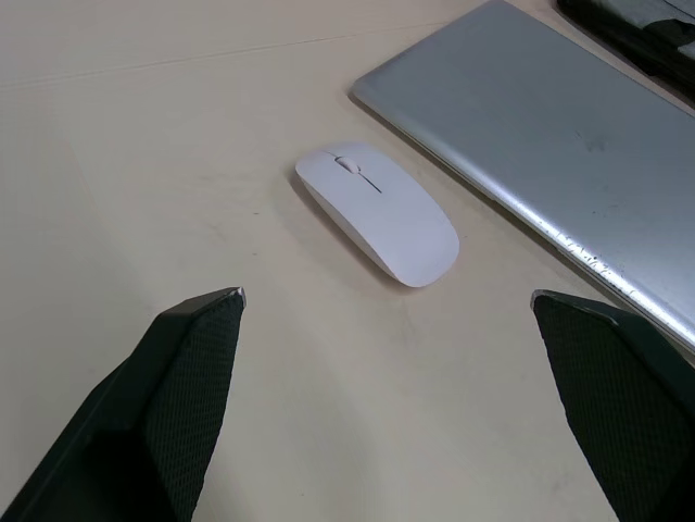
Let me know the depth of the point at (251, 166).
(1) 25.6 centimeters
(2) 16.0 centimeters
1
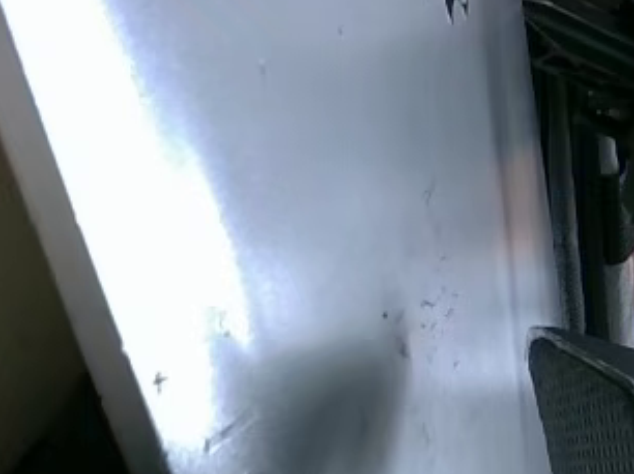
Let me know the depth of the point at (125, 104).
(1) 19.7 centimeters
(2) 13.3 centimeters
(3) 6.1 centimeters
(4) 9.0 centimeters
3
